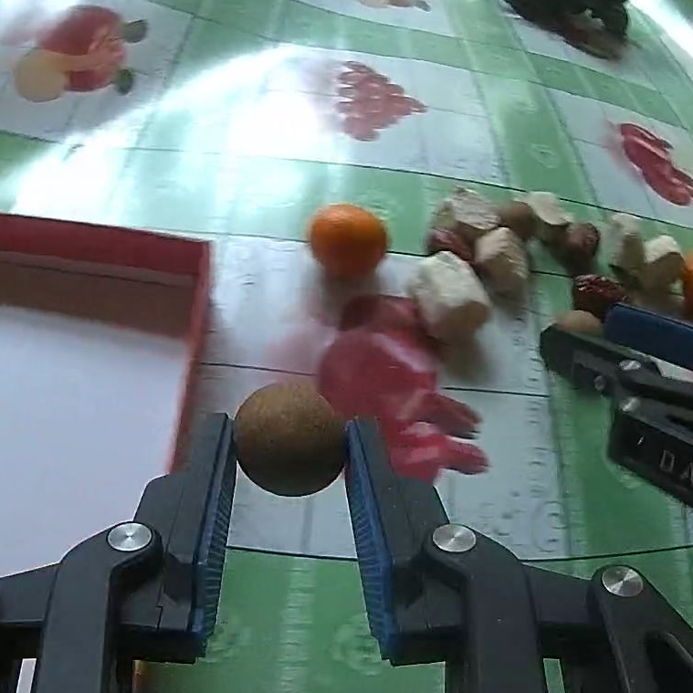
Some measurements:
To keep the white chunk at [454, 303] from colliding with the orange at [347, 237], which sideways direction in the image should it not be moved, right or left? Left
If this photo were flipped vertically, which side of the white chunk at [454, 303] would the orange at [347, 237] appear on, left or right? Left
